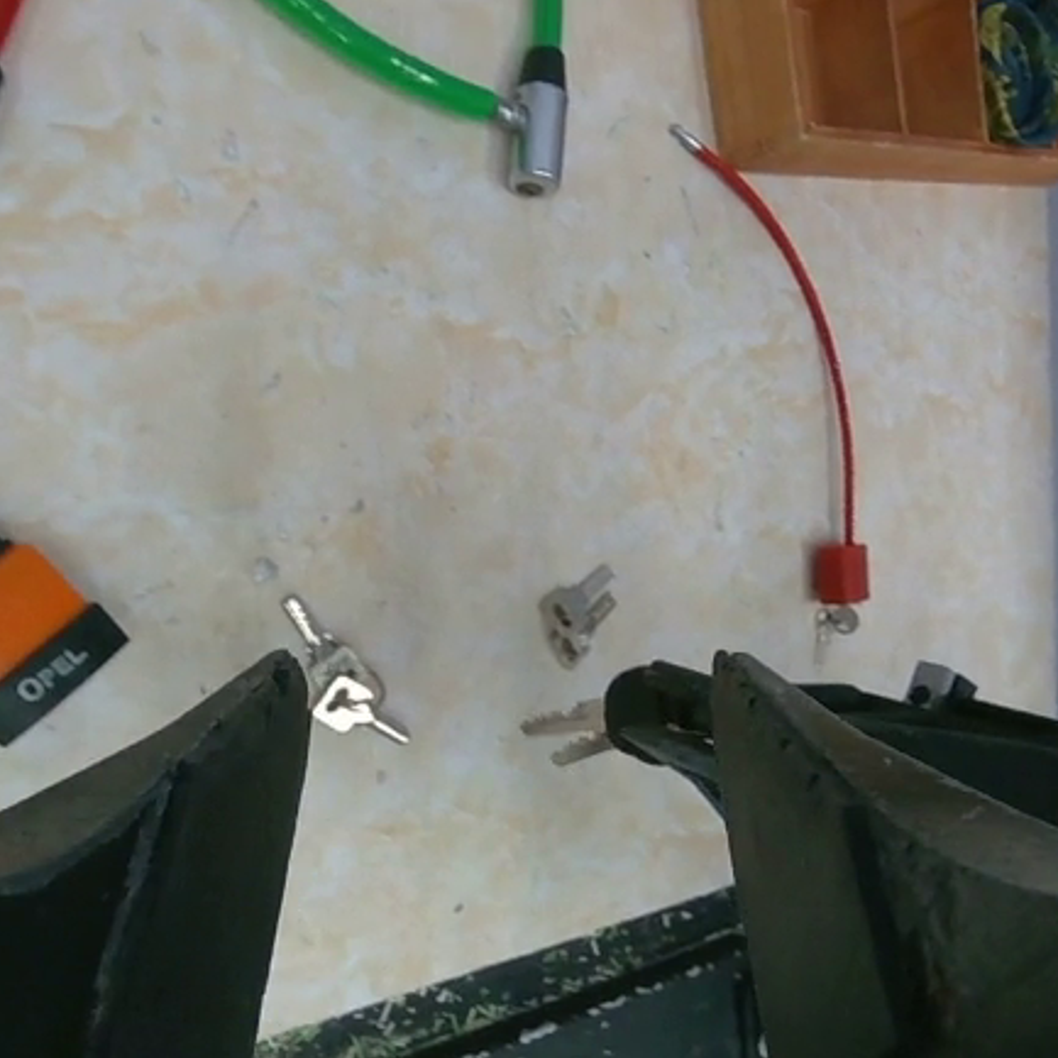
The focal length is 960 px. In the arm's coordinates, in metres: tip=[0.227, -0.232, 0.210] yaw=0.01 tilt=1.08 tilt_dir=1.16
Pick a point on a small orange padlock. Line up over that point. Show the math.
Small orange padlock: pixel (18, 641)
Going straight down, the gripper lands at: (152, 649)
Error right in the image ~ -0.043 m
Error up in the image ~ 0.003 m
Image right, in the arm's axes = (cos(yaw), sin(yaw)) = (cos(0.01), sin(0.01)) = (1.000, 0.010)
Image up, in the arm's axes = (-sin(yaw), cos(yaw)) = (-0.010, 1.000)
Move = error right * image right + error up * image up = -0.043 * (1.000, 0.010) + 0.003 * (-0.010, 1.000) = (-0.043, 0.003) m
Goal = tip + move = (0.227, -0.232) + (-0.043, 0.003) = (0.184, -0.229) m
Distance to move = sqrt((-0.043)**2 + 0.003**2) = 0.043 m
Already lined up (within 0.02 m)? 0.043 >= 0.02, so no
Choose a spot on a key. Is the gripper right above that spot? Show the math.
Key: pixel (343, 707)
Going straight down, the gripper lands at: (152, 649)
Error right in the image ~ 0.068 m
Error up in the image ~ -0.023 m
Image right, in the arm's axes = (cos(yaw), sin(yaw)) = (cos(0.01), sin(0.01)) = (1.000, 0.010)
Image up, in the arm's axes = (-sin(yaw), cos(yaw)) = (-0.010, 1.000)
Move = error right * image right + error up * image up = 0.068 * (1.000, 0.010) + (-0.023) * (-0.010, 1.000) = (0.068, -0.022) m
Goal = tip + move = (0.227, -0.232) + (0.068, -0.022) = (0.295, -0.254) m
Distance to move = sqrt(0.068**2 + (-0.022)**2) = 0.071 m
Lined up (within 0.02 m)? 0.071 >= 0.02, so no
